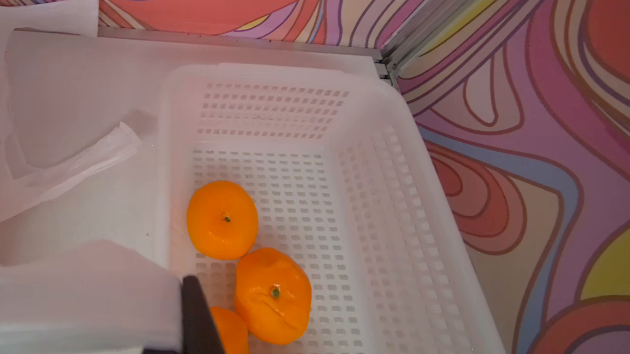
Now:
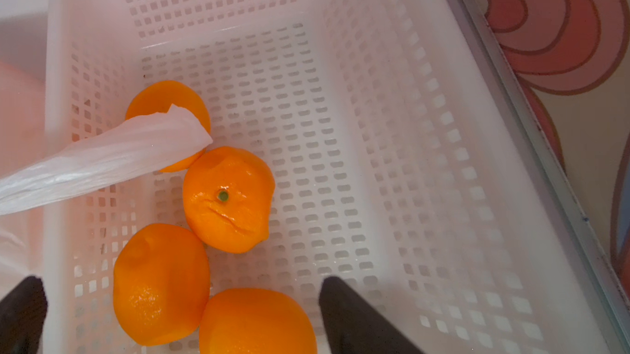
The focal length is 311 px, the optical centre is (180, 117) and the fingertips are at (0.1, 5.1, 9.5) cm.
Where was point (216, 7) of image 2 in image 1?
[264, 127]
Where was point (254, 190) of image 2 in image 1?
[300, 292]
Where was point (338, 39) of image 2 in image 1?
[351, 178]
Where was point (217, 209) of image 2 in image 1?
[271, 304]
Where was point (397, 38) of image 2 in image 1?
[403, 197]
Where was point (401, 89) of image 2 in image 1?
[403, 233]
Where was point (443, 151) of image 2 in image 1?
[434, 288]
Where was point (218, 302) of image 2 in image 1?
out of view
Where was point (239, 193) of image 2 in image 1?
[288, 293]
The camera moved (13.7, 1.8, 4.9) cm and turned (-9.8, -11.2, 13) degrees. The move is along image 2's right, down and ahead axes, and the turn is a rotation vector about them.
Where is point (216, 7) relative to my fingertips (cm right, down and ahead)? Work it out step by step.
Same point in image 1: (264, 127)
Lens distortion: small
With the camera's turn undone = (264, 127) rotated by (9.8, 11.2, -13) degrees = (329, 44)
Disparity in x = 329 − 216 = 113 px
Pixels from centre = 329 − 180 = 149 px
Depth = (focal length × move right − pixels from centre × move ahead) / disparity = (311 × 13.7 − 149 × 4.9) / 113 = (4260.7 − 730.1) / 113 = 3530.6 / 113 = 31.2 cm
Right of the camera ≈ 3.6 cm
Down from the camera ≈ -10.3 cm
From the fingertips = (right, down, depth) − fingertips = (3.6, -10.3, 31.2) − (0.1, 5.1, 9.5) = (3.5, -15.4, 21.7) cm
Between the fingers? no
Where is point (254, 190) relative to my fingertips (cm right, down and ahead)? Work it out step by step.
Same point in image 1: (300, 292)
Lens distortion: small
With the camera's turn undone = (300, 292) rotated by (9.8, 11.2, -13) degrees = (397, 204)
Disparity in x = 397 − 254 = 143 px
Pixels from centre = 397 − 180 = 217 px
Depth = (focal length × move right − pixels from centre × move ahead) / disparity = (311 × 13.7 − 217 × 4.9) / 143 = (4260.7 − 1063.3) / 143 = 3197.4 / 143 = 22.4 cm
Right of the camera ≈ 5.3 cm
Down from the camera ≈ 4.9 cm
From the fingertips = (right, down, depth) − fingertips = (5.3, 4.9, 22.4) − (0.1, 5.1, 9.5) = (5.2, -0.2, 12.9) cm
Between the fingers? no
